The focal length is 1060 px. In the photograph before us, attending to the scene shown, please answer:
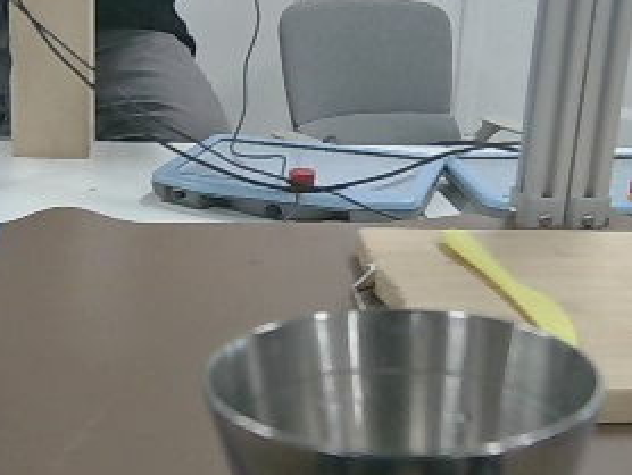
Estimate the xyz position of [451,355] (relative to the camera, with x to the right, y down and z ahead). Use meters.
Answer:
(0.020, 0.017, 0.156)

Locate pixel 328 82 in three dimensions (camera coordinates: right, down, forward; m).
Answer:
(0.026, -0.325, 2.212)

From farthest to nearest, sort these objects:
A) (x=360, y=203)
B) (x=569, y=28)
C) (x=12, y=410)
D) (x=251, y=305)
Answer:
(x=360, y=203), (x=569, y=28), (x=251, y=305), (x=12, y=410)

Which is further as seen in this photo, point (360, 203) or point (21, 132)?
point (21, 132)

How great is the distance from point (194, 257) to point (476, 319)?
1.733ft

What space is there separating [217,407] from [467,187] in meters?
1.068

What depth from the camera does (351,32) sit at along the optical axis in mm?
2204

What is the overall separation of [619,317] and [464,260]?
0.341ft

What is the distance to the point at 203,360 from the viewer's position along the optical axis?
0.531 metres

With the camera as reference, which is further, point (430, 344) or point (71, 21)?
point (71, 21)

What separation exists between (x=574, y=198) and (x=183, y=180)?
51.7 cm

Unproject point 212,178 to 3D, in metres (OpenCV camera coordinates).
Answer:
(-0.111, -0.064, 1.133)

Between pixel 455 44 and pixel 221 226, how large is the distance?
2.072 m

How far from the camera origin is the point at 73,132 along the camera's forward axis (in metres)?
1.297

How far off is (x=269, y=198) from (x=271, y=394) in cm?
94.2

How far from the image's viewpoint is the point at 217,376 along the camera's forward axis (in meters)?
0.139

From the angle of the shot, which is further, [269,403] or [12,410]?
[12,410]

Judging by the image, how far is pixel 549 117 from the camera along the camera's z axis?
28.58 inches

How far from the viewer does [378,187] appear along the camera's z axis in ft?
3.713

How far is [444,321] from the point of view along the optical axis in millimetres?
156

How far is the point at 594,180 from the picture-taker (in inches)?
29.31

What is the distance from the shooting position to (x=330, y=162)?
1231 millimetres

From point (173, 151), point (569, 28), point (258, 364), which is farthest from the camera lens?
point (173, 151)
